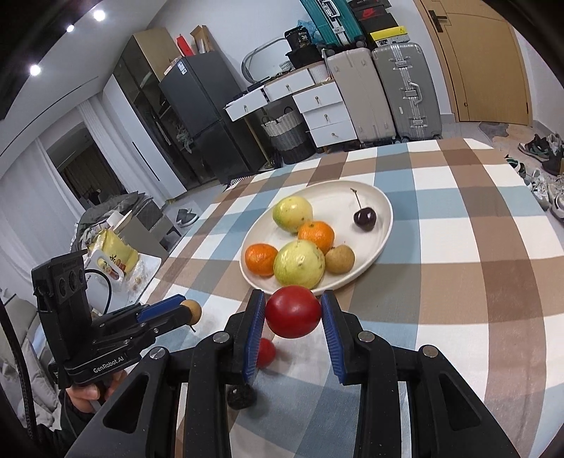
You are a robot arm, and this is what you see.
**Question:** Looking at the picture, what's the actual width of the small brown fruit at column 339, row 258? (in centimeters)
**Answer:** About 3.5 centimeters.

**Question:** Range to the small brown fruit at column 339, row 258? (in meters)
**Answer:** About 0.245 meters.

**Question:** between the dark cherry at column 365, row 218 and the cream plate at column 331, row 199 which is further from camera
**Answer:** The cream plate.

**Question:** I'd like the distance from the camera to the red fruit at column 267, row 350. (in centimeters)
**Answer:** About 20.5 centimeters.

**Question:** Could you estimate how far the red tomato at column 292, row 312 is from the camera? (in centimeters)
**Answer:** About 11.4 centimeters.

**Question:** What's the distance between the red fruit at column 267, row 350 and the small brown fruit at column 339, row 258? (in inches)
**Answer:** About 5.1 inches.

